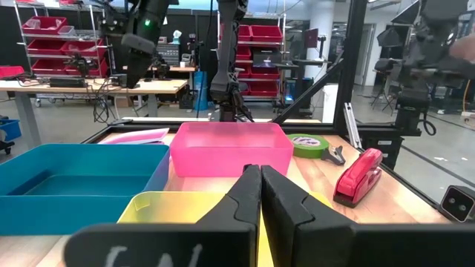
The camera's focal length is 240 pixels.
1. How far must you still advance to be level with the red stapler (centimetres)? Format: JSON
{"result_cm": 27.2}
2. lateral delta fingertips to the red stapler
Give it in centimetres. Format: JSON Count left as positive.
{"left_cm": -20.0}
